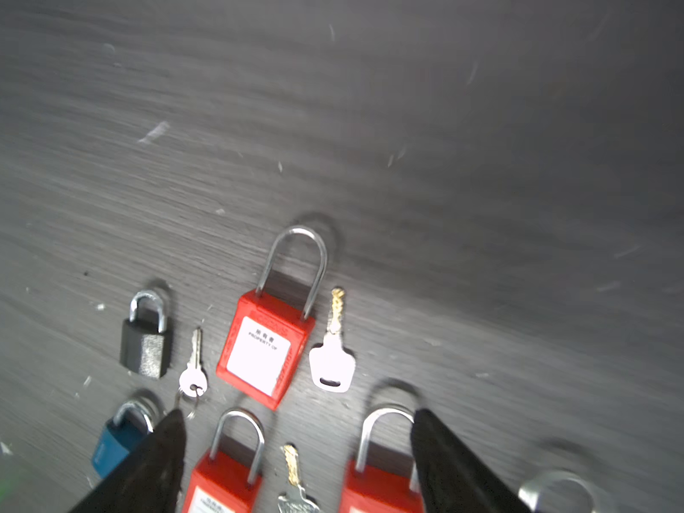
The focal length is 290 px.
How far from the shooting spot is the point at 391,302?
0.149 meters

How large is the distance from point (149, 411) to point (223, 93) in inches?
7.68

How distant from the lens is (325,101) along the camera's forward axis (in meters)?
0.144

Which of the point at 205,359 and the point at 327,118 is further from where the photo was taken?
the point at 205,359

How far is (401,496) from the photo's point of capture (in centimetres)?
14.3

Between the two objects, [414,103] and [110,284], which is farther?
[110,284]

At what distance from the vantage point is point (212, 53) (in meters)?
0.150

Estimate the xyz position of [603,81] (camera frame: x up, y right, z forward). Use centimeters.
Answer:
(6.4, 10.1, 12.9)

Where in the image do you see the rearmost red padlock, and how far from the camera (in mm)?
[260,355], 142 mm

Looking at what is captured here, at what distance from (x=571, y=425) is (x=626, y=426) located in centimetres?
1.9

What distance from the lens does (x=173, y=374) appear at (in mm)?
175

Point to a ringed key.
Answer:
(194, 375)

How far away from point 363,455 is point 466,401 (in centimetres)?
5.8

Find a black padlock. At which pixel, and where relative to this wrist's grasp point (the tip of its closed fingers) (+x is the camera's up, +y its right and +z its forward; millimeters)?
(145,343), offset (1, -107, 70)

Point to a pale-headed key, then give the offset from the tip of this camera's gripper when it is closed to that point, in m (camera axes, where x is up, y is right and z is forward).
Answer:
(331,360), offset (-0.002, 0.007, 0.063)

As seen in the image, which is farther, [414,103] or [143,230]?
[143,230]

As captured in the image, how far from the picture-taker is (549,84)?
0.131 meters

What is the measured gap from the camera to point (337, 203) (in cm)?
14.8

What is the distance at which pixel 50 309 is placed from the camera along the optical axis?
0.187 m

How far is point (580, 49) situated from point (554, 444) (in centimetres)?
15.7

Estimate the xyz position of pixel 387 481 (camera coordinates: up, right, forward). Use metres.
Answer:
(-0.107, 0.022, 0.150)
